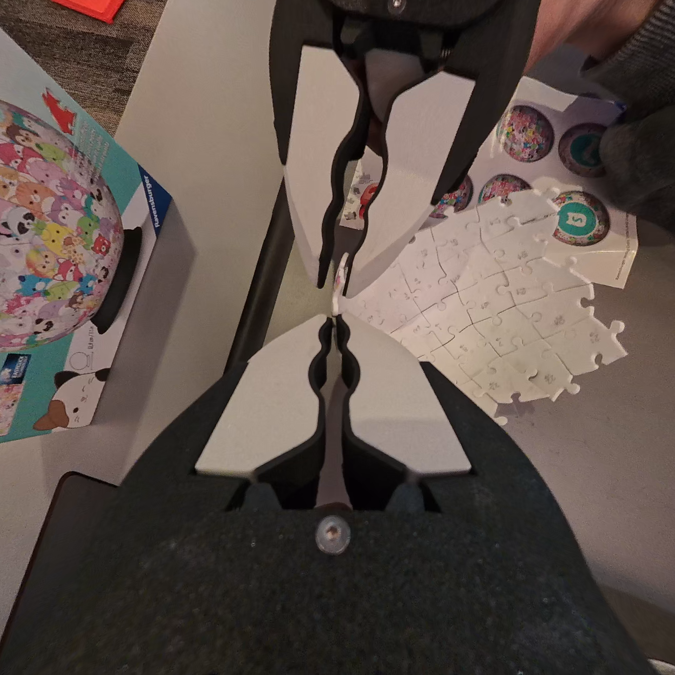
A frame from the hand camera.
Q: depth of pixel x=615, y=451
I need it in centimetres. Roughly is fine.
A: 19
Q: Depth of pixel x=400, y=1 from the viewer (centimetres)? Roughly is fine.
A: 9
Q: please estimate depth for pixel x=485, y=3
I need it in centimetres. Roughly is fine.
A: 9
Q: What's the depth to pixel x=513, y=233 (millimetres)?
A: 151
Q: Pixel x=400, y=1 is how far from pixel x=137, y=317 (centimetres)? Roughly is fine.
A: 24
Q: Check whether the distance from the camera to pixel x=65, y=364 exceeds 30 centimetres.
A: No
